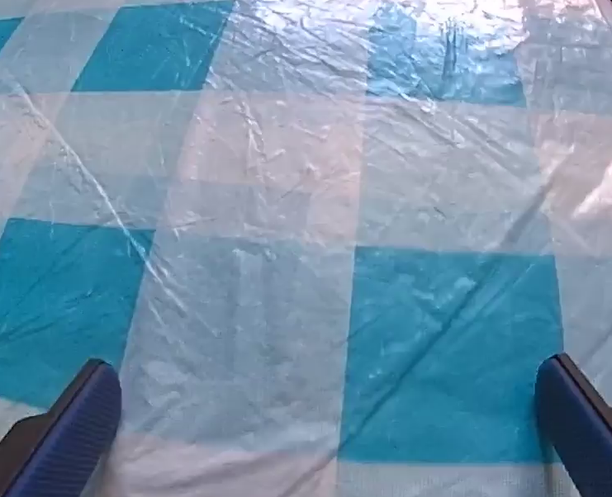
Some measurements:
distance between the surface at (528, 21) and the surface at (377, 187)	10.9 cm
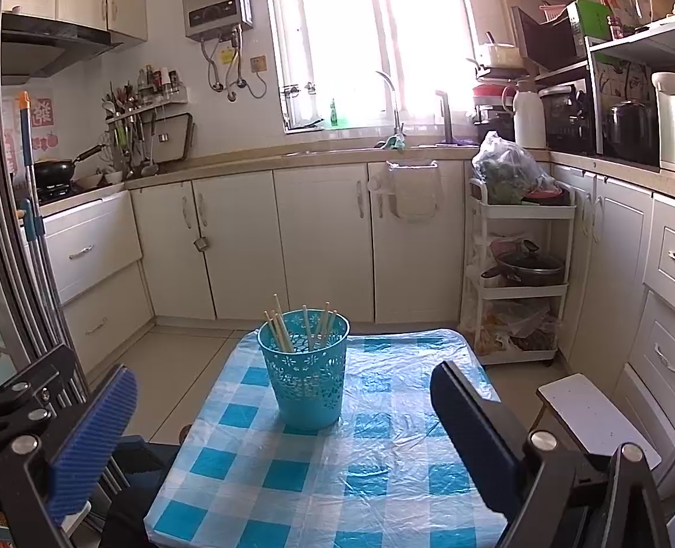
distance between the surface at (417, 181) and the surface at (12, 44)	171.2 cm
